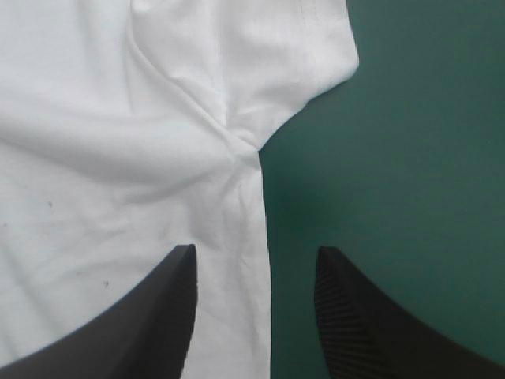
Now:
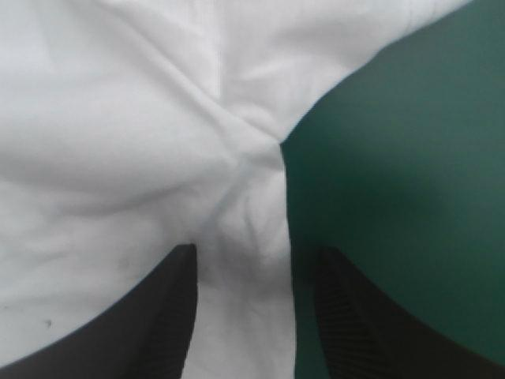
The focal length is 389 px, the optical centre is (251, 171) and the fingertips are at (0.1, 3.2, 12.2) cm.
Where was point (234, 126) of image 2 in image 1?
[233, 140]
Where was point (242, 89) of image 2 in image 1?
[237, 120]
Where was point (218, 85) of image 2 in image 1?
[225, 119]
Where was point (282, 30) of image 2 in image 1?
[258, 90]
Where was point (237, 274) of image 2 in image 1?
[234, 237]
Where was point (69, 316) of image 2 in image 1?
[121, 277]
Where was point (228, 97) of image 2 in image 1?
[230, 124]
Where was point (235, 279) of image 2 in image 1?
[232, 241]
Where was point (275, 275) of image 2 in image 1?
[257, 235]
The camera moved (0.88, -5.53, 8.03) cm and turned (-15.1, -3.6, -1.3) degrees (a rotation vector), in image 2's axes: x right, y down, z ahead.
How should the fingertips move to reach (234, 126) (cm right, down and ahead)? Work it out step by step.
In image 1: (233, 140)
Lens distortion: small
Without the rotation = (233, 140) rotated by (15.1, 3.6, 1.3) degrees = (259, 32)
Parallax in y = 32 − 126 = -94 px
Pixels from centre = 32 − 171 = -139 px
Depth = (focal length × move down − pixels from centre × move ahead) ÷ parallax = (389 × (-5.53) − (-139) × 8.03) ÷ (-94) = (-2151.17 − (-1116.17)) ÷ (-94) = -1035 ÷ (-94) = 11.0 cm
Right of the camera = (x − centre x) × depth ÷ focal length = (234 − 251) × 11.0 ÷ 389 = -0.5 cm
Down from the camera = (y − centre y) × depth ÷ focal length = (126 − 171) × 11.0 ÷ 389 = -1.3 cm
From the fingertips = (right, down, depth) − fingertips = (-0.5, -1.3, 11.0) − (0.1, 3.2, 12.2) = (-0.6, -4.5, -1.2) cm
Would the fingertips close on that exact spot? no
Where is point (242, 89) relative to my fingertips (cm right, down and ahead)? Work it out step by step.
In image 1: (237, 120)
Lens distortion: small
Without the rotation = (237, 120) rotated by (15.1, 3.6, 1.3) degrees = (264, 9)
Parallax in y = 9 − 89 = -80 px
Pixels from centre = 9 − 171 = -162 px
Depth = (focal length × move down − pixels from centre × move ahead) ÷ parallax = (389 × (-5.53) − (-162) × 8.03) ÷ (-80) = (-2151.17 − (-1300.86)) ÷ (-80) = -850.31 ÷ (-80) = 10.6 cm
Right of the camera = (x − centre x) × depth ÷ focal length = (242 − 251) × 10.6 ÷ 389 = -0.2 cm
Down from the camera = (y − centre y) × depth ÷ focal length = (89 − 171) × 10.6 ÷ 389 = -2.2 cm
From the fingertips = (right, down, depth) − fingertips = (-0.2, -2.2, 10.6) − (0.1, 3.2, 12.2) = (-0.3, -5.4, -1.6) cm
Would the fingertips close on that exact spot? no
